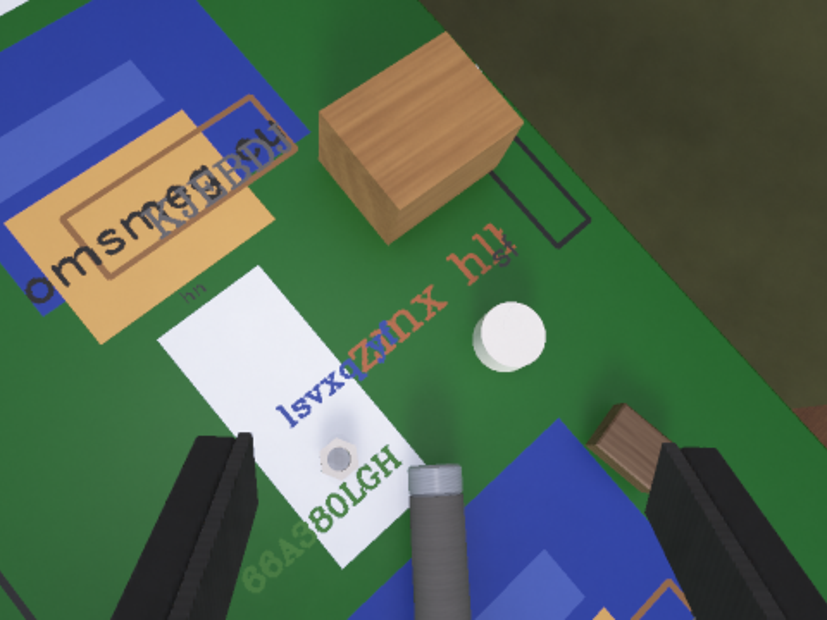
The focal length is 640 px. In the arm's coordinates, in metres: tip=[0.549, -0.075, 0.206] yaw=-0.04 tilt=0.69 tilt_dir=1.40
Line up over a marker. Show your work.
Marker: at (438, 543)
Where the gripper would land if it went straight down: (371, 467)
Offset right in the image ≈ 0.021 m
Offset up in the image ≈ -0.023 m
Image right, in the arm's axes = (cos(yaw), sin(yaw)) = (cos(-0.04), sin(-0.04)) = (0.999, -0.040)
Image up, in the arm's axes = (-sin(yaw), cos(yaw)) = (0.040, 0.999)
Move = offset right · image right + offset up · image up = 0.021 · (0.999, -0.040) + (-0.023) · (0.040, 0.999) = (0.020, -0.024) m
Goal = tip + move = (0.549, -0.075) + (0.020, -0.024) = (0.569, -0.099) m
Length of the move = √(0.020² + (-0.024)²) = 0.031 m
Lined up to begin with (within 0.02 m)? 0.031 ≥ 0.02, so no
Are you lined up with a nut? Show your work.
Nut: at (352, 458)
Where the gripper would land if it went straight down: (371, 467)
Offset right in the image ≈ -0.007 m
Offset up in the image ≈ 0.003 m
Image right, in the arm's axes = (cos(yaw), sin(yaw)) = (cos(-0.04), sin(-0.04)) = (0.999, -0.040)
Image up, in the arm's axes = (-sin(yaw), cos(yaw)) = (0.040, 0.999)
Move = offset right · image right + offset up · image up = -0.007 · (0.999, -0.040) + 0.003 · (0.040, 0.999) = (-0.007, 0.003) m
Goal = tip + move = (0.549, -0.075) + (-0.007, 0.003) = (0.542, -0.072) m
Length of the move = √((-0.007)² + 0.003²) = 0.008 m
Lined up (within 0.02 m)? 0.008 < 0.02, so yes
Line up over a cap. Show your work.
Cap: at (509, 336)
Where the gripper would land if it went straight down: (371, 467)
Offset right in the image ≈ 0.047 m
Offset up in the image ≈ 0.048 m
Image right, in the arm's axes = (cos(yaw), sin(yaw)) = (cos(-0.04), sin(-0.04)) = (0.999, -0.040)
Image up, in the arm's axes = (-sin(yaw), cos(yaw)) = (0.040, 0.999)
Move = offset right · image right + offset up · image up = 0.047 · (0.999, -0.040) + 0.048 · (0.040, 0.999) = (0.049, 0.046) m
Goal = tip + move = (0.549, -0.075) + (0.049, 0.046) = (0.598, -0.029) m
Length of the move = √(0.049² + 0.046²) = 0.067 m
Lined up to begin with (within 0.02 m)? 0.067 ≥ 0.02, so no
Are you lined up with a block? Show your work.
Block: at (628, 445)
Where the gripper would land if it went straight down: (371, 467)
Offset right in the image ≈ 0.093 m
Offset up in the image ≈ 0.011 m
Image right, in the arm's axes = (cos(yaw), sin(yaw)) = (cos(-0.04), sin(-0.04)) = (0.999, -0.040)
Image up, in the arm's axes = (-sin(yaw), cos(yaw)) = (0.040, 0.999)
Move = offset right · image right + offset up · image up = 0.093 · (0.999, -0.040) + 0.011 · (0.040, 0.999) = (0.093, 0.007) m
Goal = tip + move = (0.549, -0.075) + (0.093, 0.007) = (0.642, -0.068) m
Length of the move = √(0.093² + 0.007²) = 0.093 m
Lined up (within 0.02 m)? 0.093 ≥ 0.02, so no
